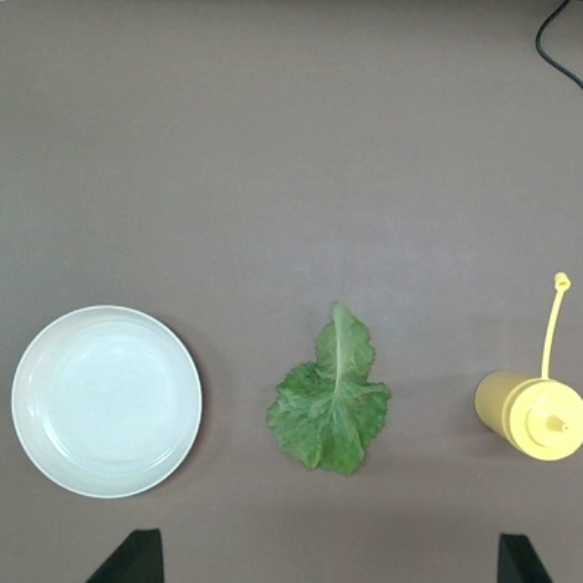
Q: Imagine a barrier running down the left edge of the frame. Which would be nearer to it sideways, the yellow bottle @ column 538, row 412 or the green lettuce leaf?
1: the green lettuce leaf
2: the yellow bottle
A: 1
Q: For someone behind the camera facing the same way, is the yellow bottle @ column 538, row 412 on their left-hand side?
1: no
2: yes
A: 1
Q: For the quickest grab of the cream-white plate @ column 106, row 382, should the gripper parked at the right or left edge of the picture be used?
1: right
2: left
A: 2
